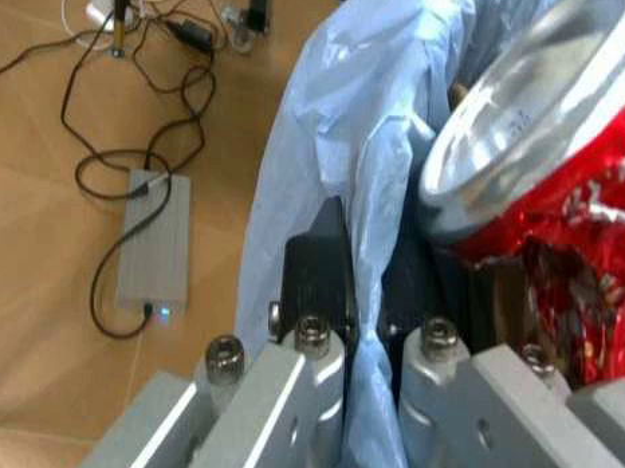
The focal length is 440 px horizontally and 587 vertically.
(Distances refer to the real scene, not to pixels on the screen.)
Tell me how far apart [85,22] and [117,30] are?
0.452ft

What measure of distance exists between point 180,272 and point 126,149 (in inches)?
11.86

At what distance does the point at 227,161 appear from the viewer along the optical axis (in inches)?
44.28

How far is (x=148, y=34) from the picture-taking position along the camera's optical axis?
124.0cm

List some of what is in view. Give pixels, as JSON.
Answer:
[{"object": "crushed red can", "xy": [574, 115]}, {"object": "bag", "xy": [345, 169]}]

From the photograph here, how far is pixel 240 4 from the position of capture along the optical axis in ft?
4.725

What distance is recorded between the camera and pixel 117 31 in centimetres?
111.5

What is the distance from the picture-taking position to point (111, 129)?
1.050 meters

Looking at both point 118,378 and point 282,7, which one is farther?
point 282,7

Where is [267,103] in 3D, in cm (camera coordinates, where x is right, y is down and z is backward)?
(-13.3, -28.8, -127.6)

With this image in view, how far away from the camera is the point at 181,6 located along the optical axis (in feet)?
4.380

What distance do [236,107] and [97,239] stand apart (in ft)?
1.583

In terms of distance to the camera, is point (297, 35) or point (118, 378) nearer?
point (118, 378)

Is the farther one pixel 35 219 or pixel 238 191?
pixel 238 191

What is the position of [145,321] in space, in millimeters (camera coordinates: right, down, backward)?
(-333, 130, -863)

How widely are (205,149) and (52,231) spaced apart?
382 mm

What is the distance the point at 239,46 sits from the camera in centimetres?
132.1

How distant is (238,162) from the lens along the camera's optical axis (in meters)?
1.134
